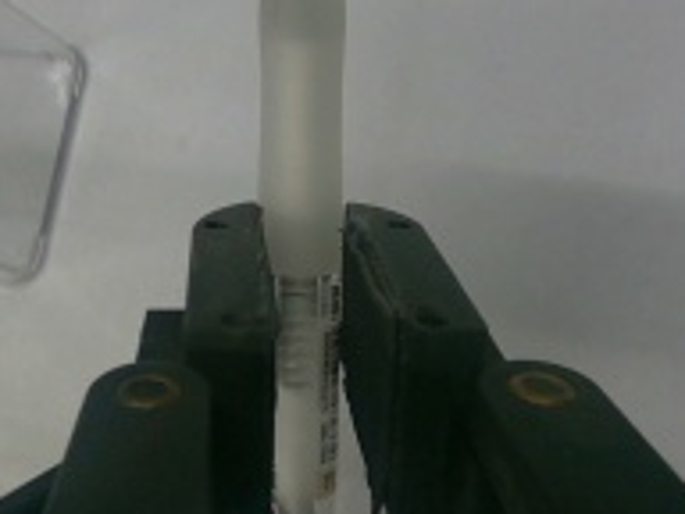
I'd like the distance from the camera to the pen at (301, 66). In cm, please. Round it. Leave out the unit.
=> 8
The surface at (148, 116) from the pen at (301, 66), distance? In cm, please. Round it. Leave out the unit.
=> 10
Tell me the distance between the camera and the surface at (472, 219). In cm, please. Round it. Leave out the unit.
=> 15
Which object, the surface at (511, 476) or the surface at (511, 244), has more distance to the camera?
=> surface at (511, 244)
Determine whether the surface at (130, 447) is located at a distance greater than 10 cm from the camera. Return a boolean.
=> false
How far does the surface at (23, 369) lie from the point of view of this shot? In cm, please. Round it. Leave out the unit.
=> 17
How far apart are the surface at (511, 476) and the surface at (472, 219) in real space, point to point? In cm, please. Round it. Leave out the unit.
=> 9
